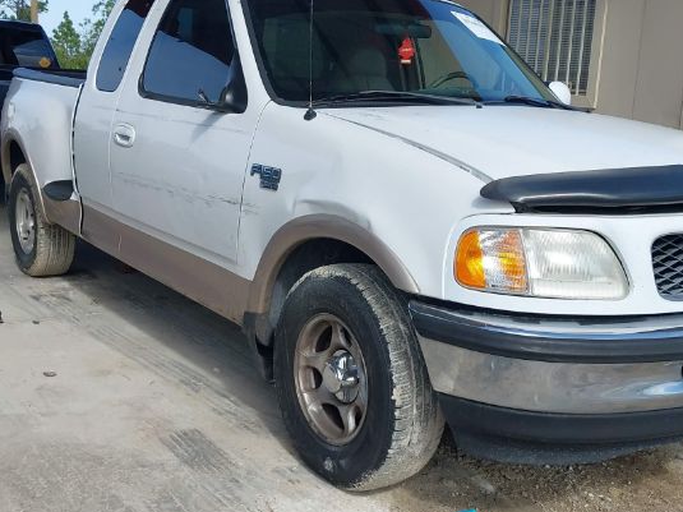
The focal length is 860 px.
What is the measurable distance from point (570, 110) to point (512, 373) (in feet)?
6.64

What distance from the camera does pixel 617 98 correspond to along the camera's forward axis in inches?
379

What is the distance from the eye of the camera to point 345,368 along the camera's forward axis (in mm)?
3121

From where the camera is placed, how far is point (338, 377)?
123 inches

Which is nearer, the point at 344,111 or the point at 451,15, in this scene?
the point at 344,111

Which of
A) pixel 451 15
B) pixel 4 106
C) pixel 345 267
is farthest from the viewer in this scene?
pixel 4 106

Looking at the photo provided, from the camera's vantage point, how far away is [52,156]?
18.0ft

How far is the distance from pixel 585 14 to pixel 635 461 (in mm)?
7253

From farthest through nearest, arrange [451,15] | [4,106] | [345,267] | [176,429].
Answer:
1. [4,106]
2. [451,15]
3. [176,429]
4. [345,267]

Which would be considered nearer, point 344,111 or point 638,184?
point 638,184

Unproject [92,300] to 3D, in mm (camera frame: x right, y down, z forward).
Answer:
(-1710, 307, 5887)

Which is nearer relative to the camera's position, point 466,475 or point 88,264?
point 466,475

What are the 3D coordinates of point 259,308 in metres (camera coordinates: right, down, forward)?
(-0.33, 0.21, 3.50)

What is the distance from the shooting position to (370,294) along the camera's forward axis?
2920 mm

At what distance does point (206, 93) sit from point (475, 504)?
212cm

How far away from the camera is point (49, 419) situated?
3.83 meters

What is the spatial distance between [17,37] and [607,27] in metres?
6.55

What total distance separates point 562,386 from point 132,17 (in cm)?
349

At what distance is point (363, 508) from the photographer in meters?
3.16

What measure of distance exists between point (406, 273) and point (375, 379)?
0.40m

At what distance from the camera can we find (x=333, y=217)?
3026 millimetres

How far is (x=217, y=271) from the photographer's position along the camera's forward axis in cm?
380

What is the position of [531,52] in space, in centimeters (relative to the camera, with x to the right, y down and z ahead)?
(227, -243, 1038)
